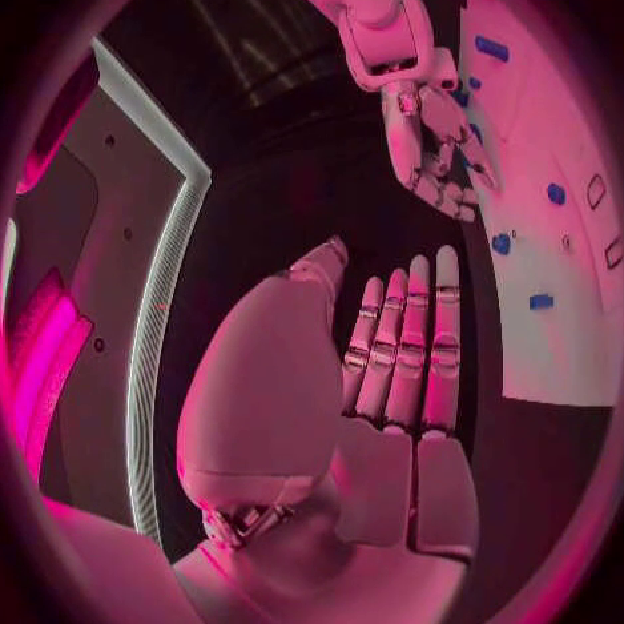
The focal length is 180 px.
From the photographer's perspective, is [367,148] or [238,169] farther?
[238,169]

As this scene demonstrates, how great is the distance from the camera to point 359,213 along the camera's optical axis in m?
0.723

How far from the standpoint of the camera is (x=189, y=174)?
1.166 metres

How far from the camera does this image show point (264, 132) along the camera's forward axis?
1222 mm

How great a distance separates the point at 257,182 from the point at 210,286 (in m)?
0.619

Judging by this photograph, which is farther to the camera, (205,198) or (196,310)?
(205,198)

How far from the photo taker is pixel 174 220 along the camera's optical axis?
108.2cm

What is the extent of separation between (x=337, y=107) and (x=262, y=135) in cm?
65.1

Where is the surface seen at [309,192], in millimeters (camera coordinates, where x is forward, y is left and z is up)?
(864, 16, 497)

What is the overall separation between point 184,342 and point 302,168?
1.060 metres

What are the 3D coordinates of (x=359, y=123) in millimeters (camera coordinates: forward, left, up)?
(918, -308, 996)

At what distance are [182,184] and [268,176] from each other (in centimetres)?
80.6

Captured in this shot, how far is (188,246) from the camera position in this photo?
115.2 cm

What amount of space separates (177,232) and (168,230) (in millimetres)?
74

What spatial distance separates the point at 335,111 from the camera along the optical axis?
3.327 ft

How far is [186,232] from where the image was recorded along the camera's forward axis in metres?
1.155

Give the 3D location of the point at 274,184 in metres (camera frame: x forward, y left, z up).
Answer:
(0.984, 0.228, 0.618)

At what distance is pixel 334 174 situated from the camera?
33.16 inches

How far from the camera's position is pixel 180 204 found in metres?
1.113

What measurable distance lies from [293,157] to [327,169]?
310mm
